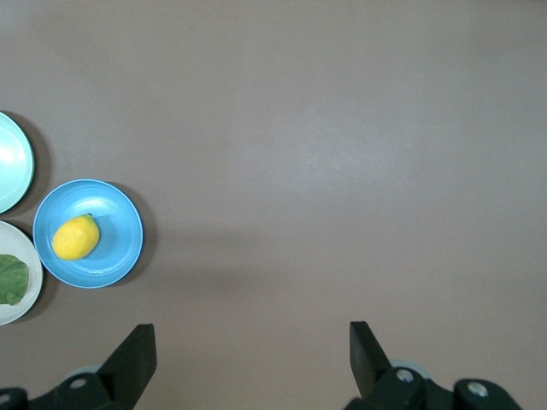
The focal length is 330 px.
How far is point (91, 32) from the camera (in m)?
0.588
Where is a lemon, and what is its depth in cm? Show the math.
Location: (77, 237)
Opposite edges: (66, 220), (84, 256)
Size in pixels = √((84 - 66)² + (256 - 220)²) = 40 px
Physical size ≈ 6.8 cm
Distance = focal length · physical size / size in pixels = 330 · 6.8 / 40 = 56.1 cm
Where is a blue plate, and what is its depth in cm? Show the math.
Location: (114, 255)
Opposite edges: (33, 234), (143, 234)
Size in pixels = 143 - 33 = 110 px
Physical size ≈ 20.1 cm
Distance = focal length · physical size / size in pixels = 330 · 20.1 / 110 = 60.3 cm
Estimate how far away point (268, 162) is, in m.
0.600
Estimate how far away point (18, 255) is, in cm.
61.2
